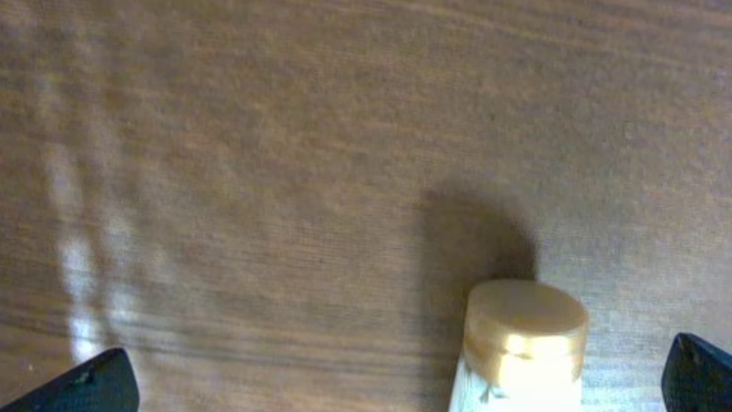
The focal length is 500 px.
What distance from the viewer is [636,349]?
0.760 feet

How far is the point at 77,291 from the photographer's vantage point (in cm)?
23.1

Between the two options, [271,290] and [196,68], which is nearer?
[196,68]

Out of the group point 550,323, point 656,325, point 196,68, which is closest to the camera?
point 550,323

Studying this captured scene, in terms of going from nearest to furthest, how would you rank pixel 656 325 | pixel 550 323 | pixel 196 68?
pixel 550 323 < pixel 196 68 < pixel 656 325

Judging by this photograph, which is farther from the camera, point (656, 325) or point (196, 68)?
point (656, 325)

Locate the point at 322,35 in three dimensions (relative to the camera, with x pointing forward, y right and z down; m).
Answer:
(0.202, -0.018, -0.069)

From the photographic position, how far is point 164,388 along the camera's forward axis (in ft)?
0.79

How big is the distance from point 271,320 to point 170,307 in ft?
0.15

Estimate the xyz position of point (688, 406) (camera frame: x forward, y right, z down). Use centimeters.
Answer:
(7.8, 5.2, 3.3)

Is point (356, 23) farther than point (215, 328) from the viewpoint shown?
No

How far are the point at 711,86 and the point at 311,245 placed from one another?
185 millimetres

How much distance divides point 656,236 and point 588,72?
0.266ft

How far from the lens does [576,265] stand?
22.2cm

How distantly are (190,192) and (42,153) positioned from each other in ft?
0.21

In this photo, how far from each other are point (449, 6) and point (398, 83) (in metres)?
0.04

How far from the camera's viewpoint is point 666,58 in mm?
200

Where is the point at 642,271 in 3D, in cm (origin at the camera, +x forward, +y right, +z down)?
(22.2, 12.7, 3.0)

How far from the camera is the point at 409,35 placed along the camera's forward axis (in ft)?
0.66

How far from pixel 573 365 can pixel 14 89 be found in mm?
251

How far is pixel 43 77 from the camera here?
209mm

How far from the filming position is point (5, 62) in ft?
0.68

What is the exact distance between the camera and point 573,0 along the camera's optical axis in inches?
7.70
